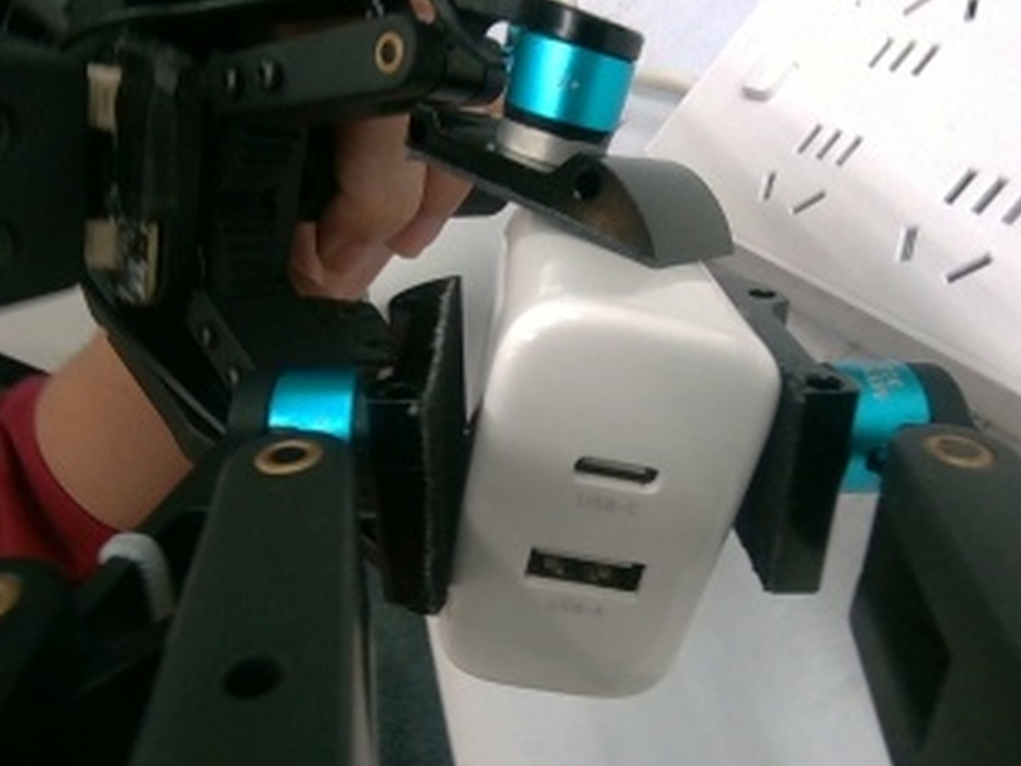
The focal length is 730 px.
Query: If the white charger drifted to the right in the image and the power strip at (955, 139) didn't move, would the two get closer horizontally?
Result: Yes
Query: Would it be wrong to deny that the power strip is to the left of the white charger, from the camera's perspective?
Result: No
